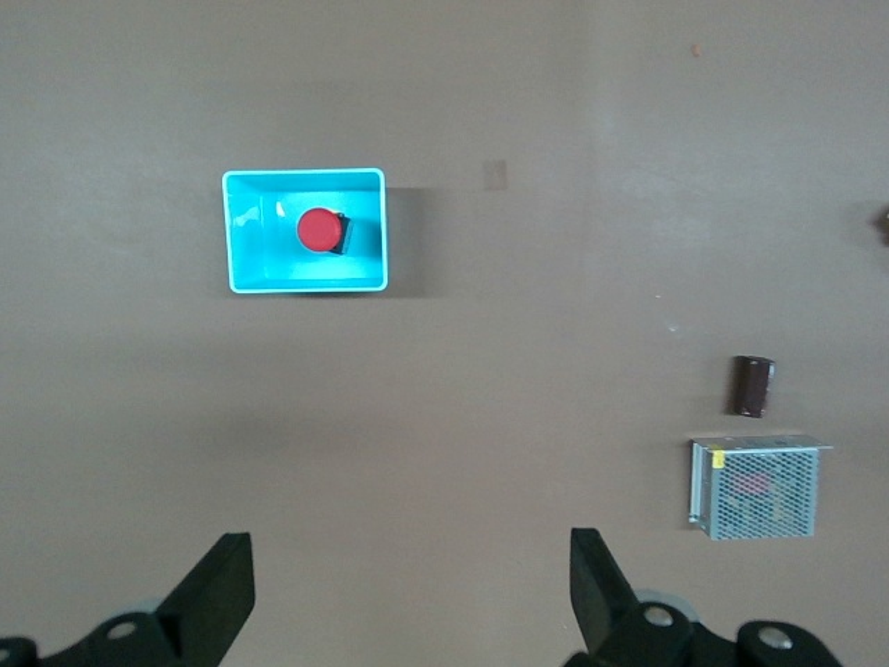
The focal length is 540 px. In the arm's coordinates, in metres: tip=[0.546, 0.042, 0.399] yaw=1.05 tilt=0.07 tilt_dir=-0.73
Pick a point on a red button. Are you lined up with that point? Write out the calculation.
Red button: at (320, 229)
Where the gripper would land: (444, 340)
Error right in the picture ≈ -0.105 m
Error up in the picture ≈ 0.113 m
Picture right, in the arm's axes = (cos(yaw), sin(yaw)) = (cos(1.05), sin(1.05)) = (0.498, 0.867)
Picture up, in the arm's axes = (-sin(yaw), cos(yaw)) = (-0.867, 0.498)
Move = error right × picture right + error up × picture up = -0.105 × (0.498, 0.867) + 0.113 × (-0.867, 0.498) = (-0.150, -0.035) m
Goal = tip + move = (0.546, 0.042) + (-0.150, -0.035) = (0.396, 0.007) m
Distance to move = √((-0.150)² + (-0.035)²) = 0.154 m
Lined up (within 0.02 m)? 0.154 ≥ 0.02, so no
